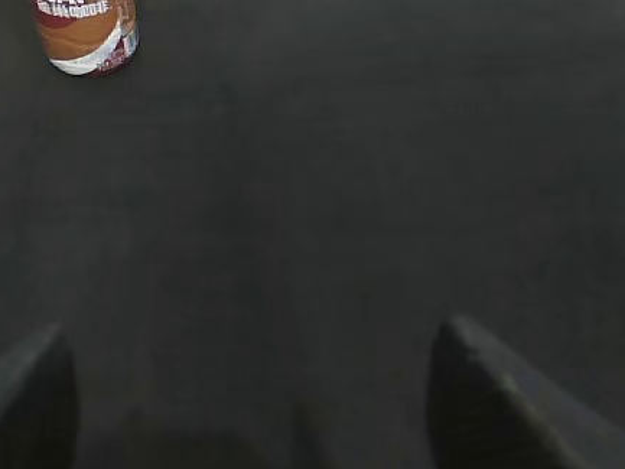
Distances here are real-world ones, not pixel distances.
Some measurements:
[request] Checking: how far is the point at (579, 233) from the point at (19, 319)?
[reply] About 0.255 meters.
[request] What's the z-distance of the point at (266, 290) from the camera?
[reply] About 0.313 meters.
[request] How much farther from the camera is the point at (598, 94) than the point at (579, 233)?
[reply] About 0.055 meters.
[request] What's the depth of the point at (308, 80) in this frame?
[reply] About 0.390 meters.
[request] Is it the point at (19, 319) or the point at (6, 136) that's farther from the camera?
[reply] The point at (6, 136).
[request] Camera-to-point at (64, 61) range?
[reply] About 0.371 meters.
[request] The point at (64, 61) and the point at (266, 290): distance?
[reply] About 0.173 meters.
